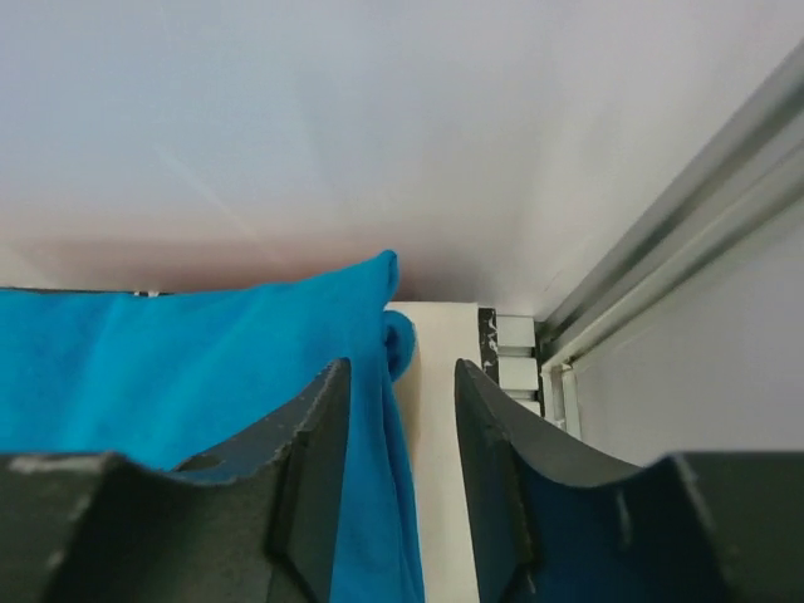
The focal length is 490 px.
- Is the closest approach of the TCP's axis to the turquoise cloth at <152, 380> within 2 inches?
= no
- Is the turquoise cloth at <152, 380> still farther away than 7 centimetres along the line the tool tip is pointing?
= no
